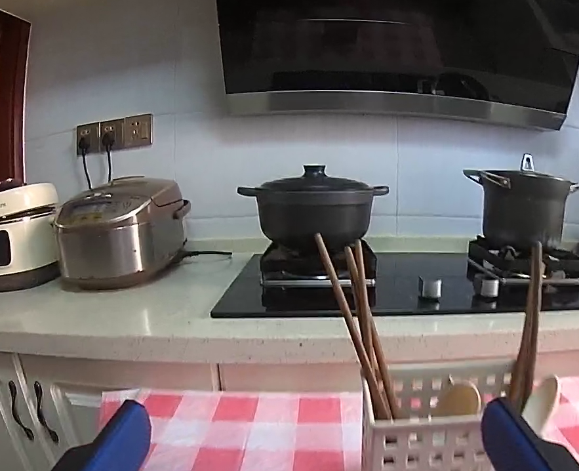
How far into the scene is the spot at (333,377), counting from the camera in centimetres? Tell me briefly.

Estimated at 53.7 centimetres.

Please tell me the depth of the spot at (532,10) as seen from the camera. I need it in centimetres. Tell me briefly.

Estimated at 74.4 centimetres.

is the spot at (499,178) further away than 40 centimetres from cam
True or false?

True

